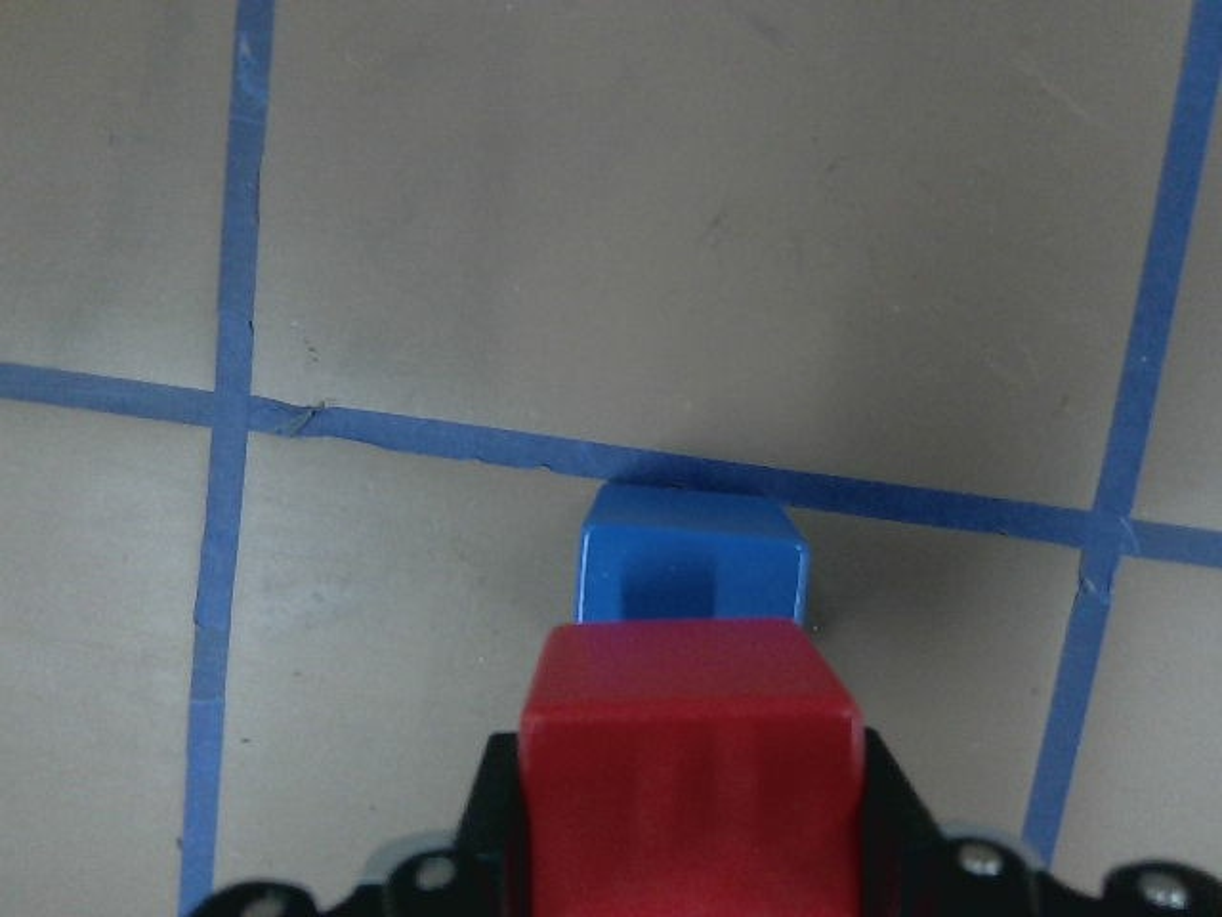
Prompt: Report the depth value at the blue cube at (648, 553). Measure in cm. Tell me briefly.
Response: Its depth is about 19.2 cm.

